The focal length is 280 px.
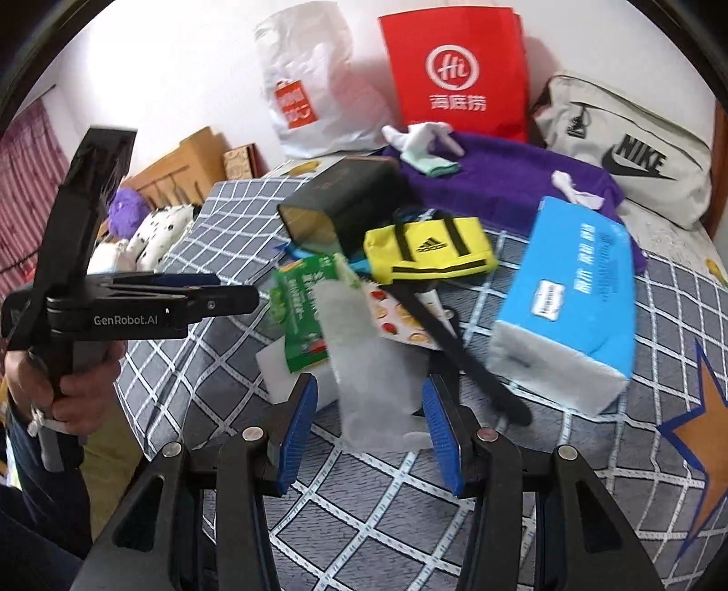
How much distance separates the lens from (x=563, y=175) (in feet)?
0.903

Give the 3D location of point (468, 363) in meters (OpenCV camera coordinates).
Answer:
(0.064, 0.035, 0.171)

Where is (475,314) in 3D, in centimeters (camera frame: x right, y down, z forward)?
(8.1, 0.4, 20.4)

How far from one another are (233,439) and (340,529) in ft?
0.346

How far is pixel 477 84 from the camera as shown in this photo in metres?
0.312

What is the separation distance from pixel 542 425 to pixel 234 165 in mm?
1039

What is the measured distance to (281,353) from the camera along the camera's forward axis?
0.562 feet

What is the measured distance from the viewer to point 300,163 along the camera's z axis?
510 mm

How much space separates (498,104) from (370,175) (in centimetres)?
28.6

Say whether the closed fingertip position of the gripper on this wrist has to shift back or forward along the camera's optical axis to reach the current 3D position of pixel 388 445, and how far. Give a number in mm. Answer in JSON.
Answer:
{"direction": "forward", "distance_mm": 21}

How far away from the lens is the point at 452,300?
217 millimetres

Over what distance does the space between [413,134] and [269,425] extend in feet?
1.292

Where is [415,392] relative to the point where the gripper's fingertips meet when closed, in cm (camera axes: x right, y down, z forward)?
(2.6, 1.3, 3.2)

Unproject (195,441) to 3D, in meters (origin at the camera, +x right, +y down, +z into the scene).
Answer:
(-0.136, 0.104, 0.171)

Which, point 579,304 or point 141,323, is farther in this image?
point 579,304

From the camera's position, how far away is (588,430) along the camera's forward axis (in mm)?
123

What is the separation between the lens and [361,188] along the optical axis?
25.1 centimetres

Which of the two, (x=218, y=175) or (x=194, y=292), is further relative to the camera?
(x=218, y=175)

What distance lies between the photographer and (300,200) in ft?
0.821

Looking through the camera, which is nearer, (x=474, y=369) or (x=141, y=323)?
(x=141, y=323)

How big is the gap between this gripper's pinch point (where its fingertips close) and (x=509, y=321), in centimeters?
7.7

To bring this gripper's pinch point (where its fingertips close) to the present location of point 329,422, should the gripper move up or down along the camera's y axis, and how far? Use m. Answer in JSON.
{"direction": "down", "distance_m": 0.037}

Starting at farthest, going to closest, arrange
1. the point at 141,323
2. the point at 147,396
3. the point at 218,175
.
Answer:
the point at 218,175 > the point at 147,396 > the point at 141,323

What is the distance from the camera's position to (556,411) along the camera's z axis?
0.457 ft

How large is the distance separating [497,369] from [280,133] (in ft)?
1.939

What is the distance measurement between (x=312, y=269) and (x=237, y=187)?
36.5 centimetres

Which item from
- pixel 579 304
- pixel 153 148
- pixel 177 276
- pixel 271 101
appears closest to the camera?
pixel 579 304
